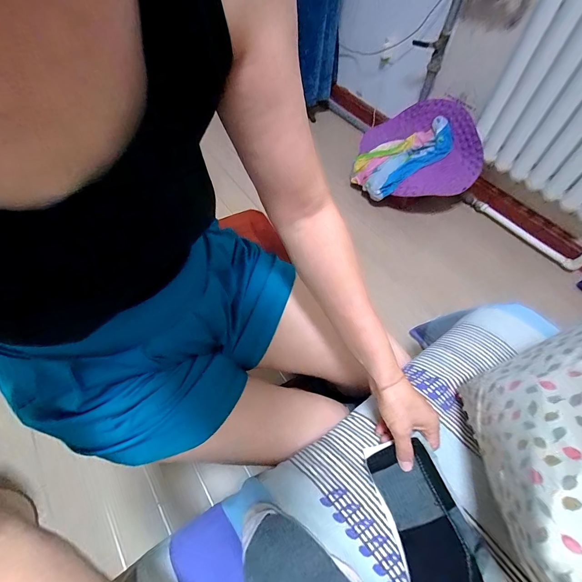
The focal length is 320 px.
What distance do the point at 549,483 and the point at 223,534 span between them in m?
0.342

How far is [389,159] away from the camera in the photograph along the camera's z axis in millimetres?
1430

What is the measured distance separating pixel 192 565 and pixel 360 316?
1.121ft

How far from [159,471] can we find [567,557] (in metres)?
0.899

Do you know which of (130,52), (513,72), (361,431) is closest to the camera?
(130,52)

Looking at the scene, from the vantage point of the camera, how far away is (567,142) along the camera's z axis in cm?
110.0

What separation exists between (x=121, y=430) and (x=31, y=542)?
157 mm

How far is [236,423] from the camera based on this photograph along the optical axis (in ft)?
1.520

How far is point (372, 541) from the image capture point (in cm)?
35.7

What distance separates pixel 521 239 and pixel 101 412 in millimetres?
1761

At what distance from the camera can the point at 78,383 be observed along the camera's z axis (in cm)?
35.5

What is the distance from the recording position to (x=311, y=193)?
335mm

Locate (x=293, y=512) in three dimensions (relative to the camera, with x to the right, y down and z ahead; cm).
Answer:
(0.4, 26.9, 38.5)

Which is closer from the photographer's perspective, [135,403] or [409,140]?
[135,403]

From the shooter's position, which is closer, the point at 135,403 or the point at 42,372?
the point at 42,372

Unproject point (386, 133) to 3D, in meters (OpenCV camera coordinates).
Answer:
(0.506, -0.837, 1.681)

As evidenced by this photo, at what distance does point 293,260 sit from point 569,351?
29.6 cm

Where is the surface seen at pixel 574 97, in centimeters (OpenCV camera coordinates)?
(93.1, -63.3, 103.8)

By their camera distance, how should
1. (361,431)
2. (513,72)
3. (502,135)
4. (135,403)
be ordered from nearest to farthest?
(135,403)
(361,431)
(513,72)
(502,135)

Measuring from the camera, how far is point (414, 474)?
37.6 centimetres

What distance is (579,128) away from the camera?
1047 millimetres

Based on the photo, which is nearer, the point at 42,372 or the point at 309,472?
the point at 42,372

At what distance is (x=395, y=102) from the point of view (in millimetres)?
1718
